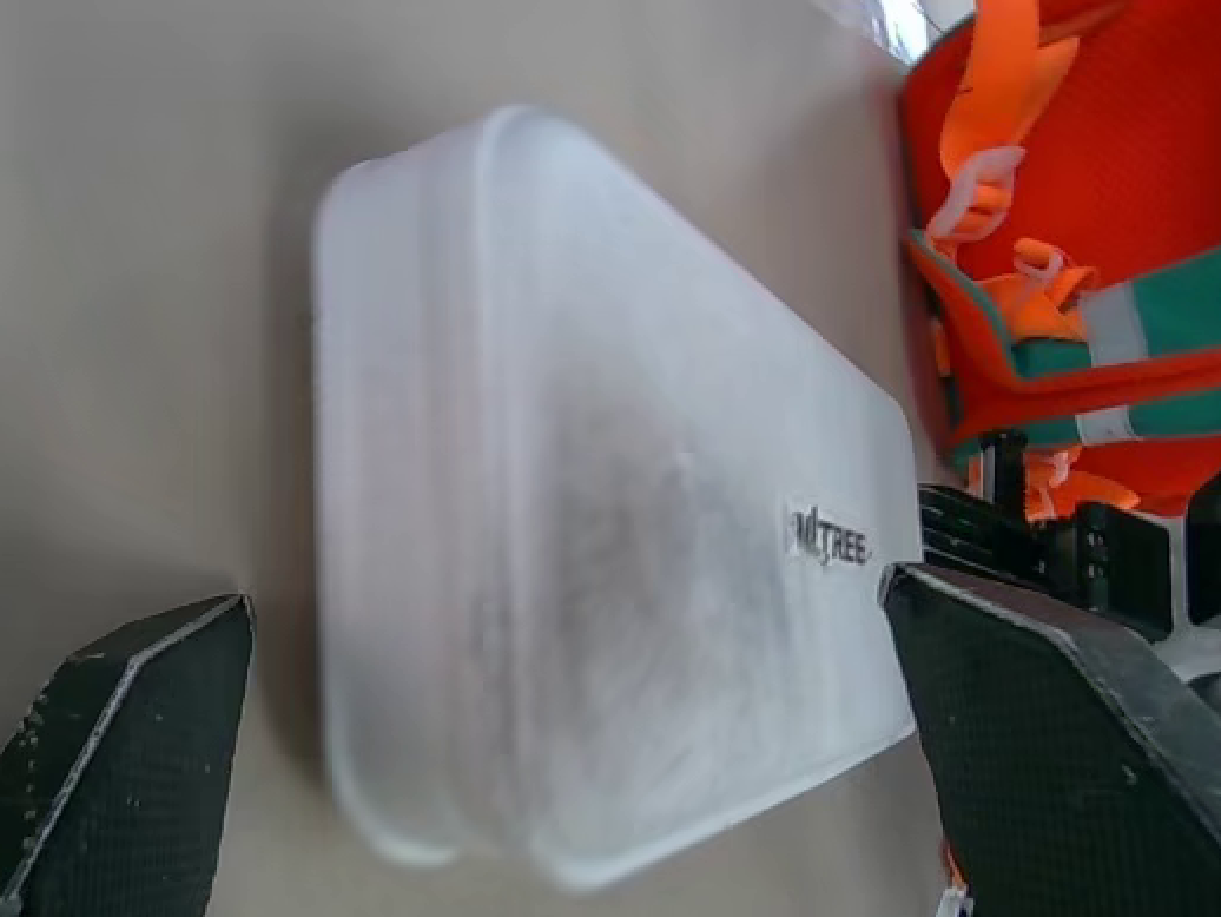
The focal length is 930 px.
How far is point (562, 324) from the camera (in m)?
0.098
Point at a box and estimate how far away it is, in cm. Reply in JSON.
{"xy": [602, 519], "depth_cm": 9.8}
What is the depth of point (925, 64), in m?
0.367
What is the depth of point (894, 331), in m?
0.336
